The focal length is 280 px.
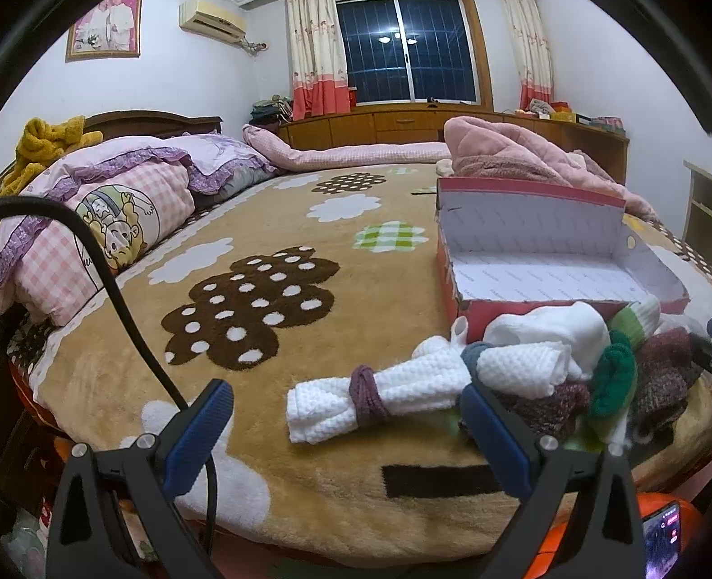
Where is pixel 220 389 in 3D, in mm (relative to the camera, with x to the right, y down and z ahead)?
(-52, 38, 93)

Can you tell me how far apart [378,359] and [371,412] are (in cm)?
6.3

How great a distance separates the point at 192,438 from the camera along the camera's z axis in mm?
66

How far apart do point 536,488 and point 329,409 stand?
0.116 meters

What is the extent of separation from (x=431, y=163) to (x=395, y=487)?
1.140 metres

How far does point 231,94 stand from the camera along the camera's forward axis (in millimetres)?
1813

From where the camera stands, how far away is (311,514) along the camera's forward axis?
0.116 metres

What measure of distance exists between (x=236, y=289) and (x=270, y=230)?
0.777ft

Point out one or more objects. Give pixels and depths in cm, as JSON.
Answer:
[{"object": "white waffle cloth roll", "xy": [424, 382], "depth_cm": 13.3}, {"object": "bed", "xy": [312, 289], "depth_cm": 29.4}]

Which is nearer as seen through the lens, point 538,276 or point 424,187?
point 538,276

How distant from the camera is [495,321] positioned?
156mm

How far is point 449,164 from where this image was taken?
2.435ft

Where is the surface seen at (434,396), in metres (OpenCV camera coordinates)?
(0.040, 0.053, 0.128)

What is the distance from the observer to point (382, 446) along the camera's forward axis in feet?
0.454

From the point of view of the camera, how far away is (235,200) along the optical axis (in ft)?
2.798

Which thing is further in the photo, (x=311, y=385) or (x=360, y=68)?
(x=360, y=68)

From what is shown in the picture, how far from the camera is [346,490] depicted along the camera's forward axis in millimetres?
123

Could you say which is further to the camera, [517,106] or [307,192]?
[517,106]
